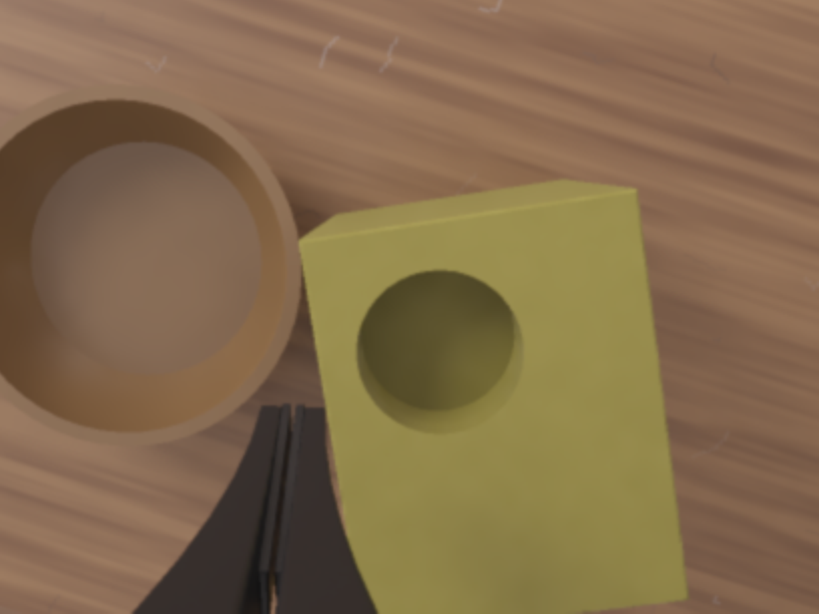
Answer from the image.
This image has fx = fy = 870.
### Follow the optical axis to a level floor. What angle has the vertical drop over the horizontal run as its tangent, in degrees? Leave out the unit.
80

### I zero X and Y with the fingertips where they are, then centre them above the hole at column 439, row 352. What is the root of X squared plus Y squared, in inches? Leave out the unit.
1

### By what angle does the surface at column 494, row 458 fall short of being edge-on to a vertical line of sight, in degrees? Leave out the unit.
90

